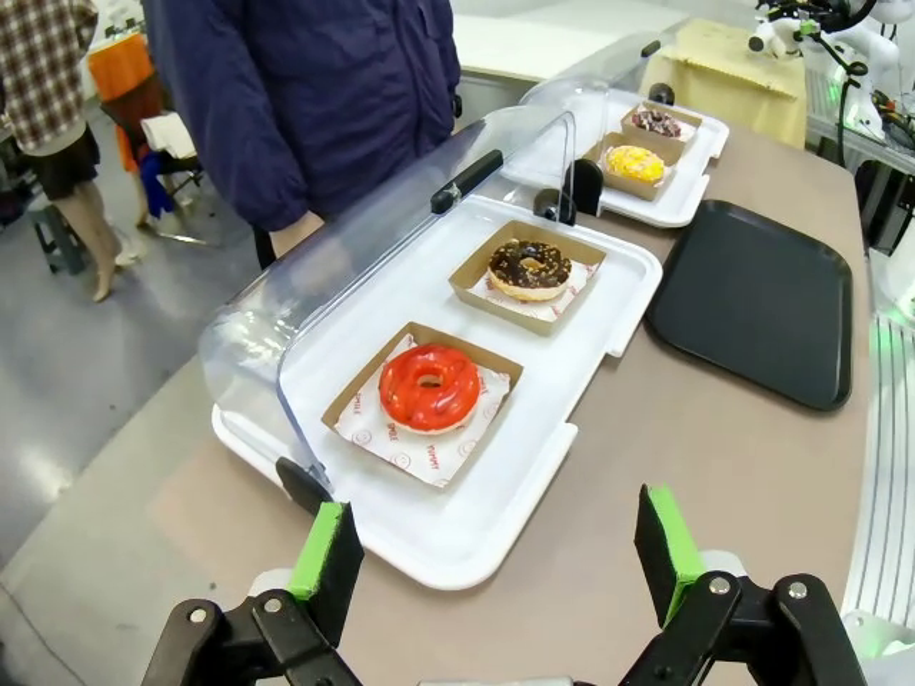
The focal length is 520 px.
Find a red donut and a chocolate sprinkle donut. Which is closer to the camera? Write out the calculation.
Red donut: pixel (431, 385), depth: about 46.7 cm
Chocolate sprinkle donut: pixel (519, 263), depth: about 57.7 cm
Comparison: 46.7 < 57.7
Answer: red donut
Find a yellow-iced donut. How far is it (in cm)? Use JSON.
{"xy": [626, 160], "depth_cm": 73.1}
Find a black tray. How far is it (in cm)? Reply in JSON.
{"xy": [754, 293], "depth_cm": 58.3}
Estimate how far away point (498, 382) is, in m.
0.491
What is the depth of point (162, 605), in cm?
108.4
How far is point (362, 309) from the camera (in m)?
0.574
